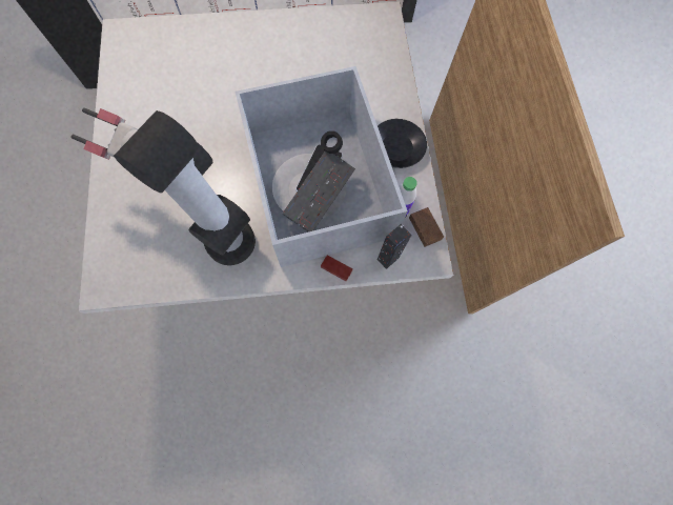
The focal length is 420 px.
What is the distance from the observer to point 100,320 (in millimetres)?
1658

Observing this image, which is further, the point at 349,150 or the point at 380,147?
the point at 349,150

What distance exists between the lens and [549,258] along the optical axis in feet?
3.543

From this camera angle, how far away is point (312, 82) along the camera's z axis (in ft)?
3.382

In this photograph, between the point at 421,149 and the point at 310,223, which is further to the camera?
the point at 421,149

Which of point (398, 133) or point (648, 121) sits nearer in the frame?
point (398, 133)

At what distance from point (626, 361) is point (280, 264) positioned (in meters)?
1.485

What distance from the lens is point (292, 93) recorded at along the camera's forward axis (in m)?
1.047

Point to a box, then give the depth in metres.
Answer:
[319, 192], 1.018 metres

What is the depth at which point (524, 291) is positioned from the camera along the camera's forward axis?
5.698 feet

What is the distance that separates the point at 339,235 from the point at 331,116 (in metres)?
0.421

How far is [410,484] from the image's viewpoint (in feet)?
4.942

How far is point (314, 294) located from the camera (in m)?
1.712

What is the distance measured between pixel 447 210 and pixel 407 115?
73.8cm

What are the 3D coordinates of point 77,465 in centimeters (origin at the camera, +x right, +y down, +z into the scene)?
(-92.4, 75.9, 149.8)

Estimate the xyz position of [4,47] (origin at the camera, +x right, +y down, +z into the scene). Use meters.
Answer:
(-1.618, -0.997, 2.050)

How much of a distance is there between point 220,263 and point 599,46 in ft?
7.369

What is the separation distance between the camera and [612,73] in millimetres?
2096

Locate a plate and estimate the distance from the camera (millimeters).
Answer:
(403, 142), 1159 millimeters
